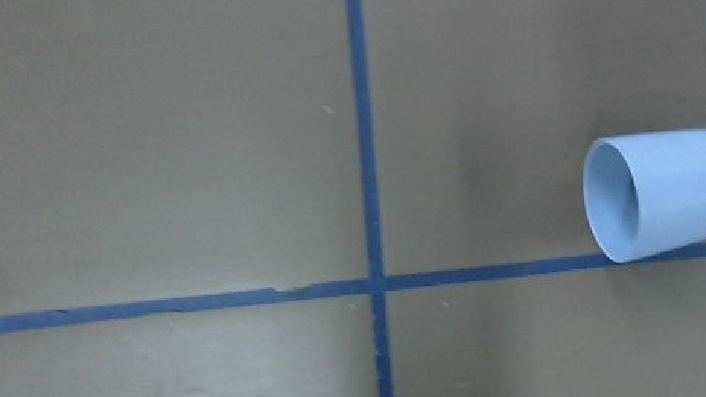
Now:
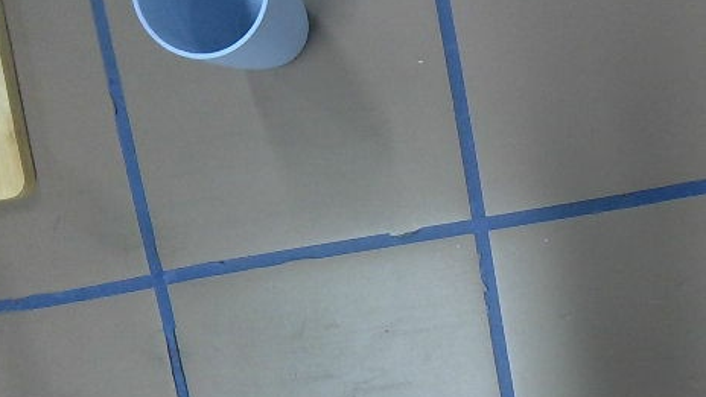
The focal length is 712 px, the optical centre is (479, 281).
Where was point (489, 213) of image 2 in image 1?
[388, 273]
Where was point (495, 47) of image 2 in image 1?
[405, 99]
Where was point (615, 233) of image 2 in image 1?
[516, 301]
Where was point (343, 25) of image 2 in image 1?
[235, 52]
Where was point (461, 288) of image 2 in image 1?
[351, 351]
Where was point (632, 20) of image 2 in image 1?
[545, 89]
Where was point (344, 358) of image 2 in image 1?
out of view
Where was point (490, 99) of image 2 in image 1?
[397, 152]
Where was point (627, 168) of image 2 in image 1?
[532, 235]
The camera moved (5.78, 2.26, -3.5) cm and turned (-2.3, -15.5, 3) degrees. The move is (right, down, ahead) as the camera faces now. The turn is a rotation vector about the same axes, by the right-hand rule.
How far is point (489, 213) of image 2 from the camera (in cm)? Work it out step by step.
Match in image 1: (388, 273)
Lens distortion: small
With the camera's turn undone = (388, 273) rotated by (2.3, 15.5, -3) degrees = (581, 244)
Parallax in x = 581 - 489 = 92 px
Pixels from centre = 581 - 479 = 102 px
Depth = (focal length * move right - pixels from centre * move ahead) / parallax = (712 * 5.78 - 102 * (-3.5)) / 92 = (4115.36 - (-357)) / 92 = 4472.36 / 92 = 48.6 cm
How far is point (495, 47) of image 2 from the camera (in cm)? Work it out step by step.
Match in image 1: (405, 99)
Lens distortion: small
With the camera's turn undone = (405, 99) rotated by (2.3, 15.5, -3) degrees = (589, 66)
Parallax in x = 589 - 495 = 94 px
Pixels from centre = 589 - 479 = 110 px
Depth = (focal length * move right - pixels from centre * move ahead) / parallax = (712 * 5.78 - 110 * (-3.5)) / 94 = (4115.36 - (-385)) / 94 = 4500.36 / 94 = 47.9 cm
